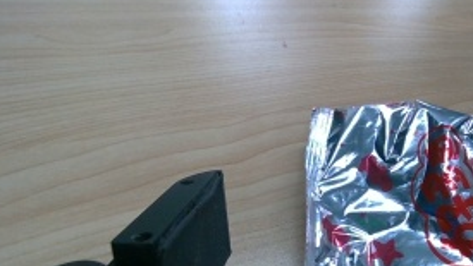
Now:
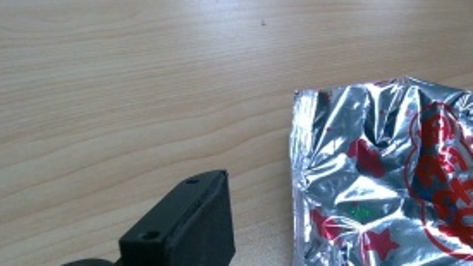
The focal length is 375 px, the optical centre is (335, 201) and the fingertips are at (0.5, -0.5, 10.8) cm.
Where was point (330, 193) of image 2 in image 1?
[340, 204]
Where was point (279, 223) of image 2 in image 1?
[292, 229]
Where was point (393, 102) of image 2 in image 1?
[403, 122]
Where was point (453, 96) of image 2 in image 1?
[459, 120]
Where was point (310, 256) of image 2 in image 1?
[320, 260]
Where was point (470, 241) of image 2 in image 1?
[470, 253]
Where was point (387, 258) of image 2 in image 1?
out of view
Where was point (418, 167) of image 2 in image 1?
[424, 183]
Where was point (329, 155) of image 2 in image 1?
[341, 168]
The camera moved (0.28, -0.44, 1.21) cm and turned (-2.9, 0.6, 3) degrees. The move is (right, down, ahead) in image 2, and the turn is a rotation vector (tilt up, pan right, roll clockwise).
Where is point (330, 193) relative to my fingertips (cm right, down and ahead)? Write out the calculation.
Match in image 1: (340, 204)
Lens distortion: small
Without the rotation = (340, 204) rotated by (2.9, -0.6, -3) degrees = (336, 185)
Shift in y = 185 - 193 = -8 px, too small to triangulate
Depth ≈ 16.3 cm
Right of the camera = (x - centre x) * depth / focal length = (330 - 335) * 16.3 / 375 = -0.2 cm
Down from the camera = (y - centre y) * depth / focal length = (193 - 201) * 16.3 / 375 = -0.3 cm
Offset = (right, down, depth) - fingertips = (-0.2, -0.3, 16.3) - (0.5, -0.5, 10.8) = (-0.7, 0.2, 5.5) cm
If I closed now, would that point be between the fingertips? no
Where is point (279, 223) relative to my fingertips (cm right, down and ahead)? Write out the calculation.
Match in image 1: (292, 229)
Lens distortion: small
Without the rotation = (292, 229) rotated by (2.9, -0.6, -3) degrees = (289, 212)
Shift in y = 212 - 223 = -11 px
Pixels from centre = 212 - 201 = 11 px
Depth = (focal length * move down - pixels from centre * move ahead) / shift = (375 * (-0.44) - 11 * 1.21) / (-11) = (-165 - 13.31) / (-11) = -178.31 / (-11) = 16.2 cm
Right of the camera = (x - centre x) * depth / focal length = (279 - 335) * 16.2 / 375 = -2.4 cm
Down from the camera = (y - centre y) * depth / focal length = (223 - 201) * 16.2 / 375 = 1.0 cm
Offset = (right, down, depth) - fingertips = (-2.4, 1.0, 16.2) - (0.5, -0.5, 10.8) = (-2.9, 1.5, 5.4) cm
If I closed now, would that point be between the fingertips? no
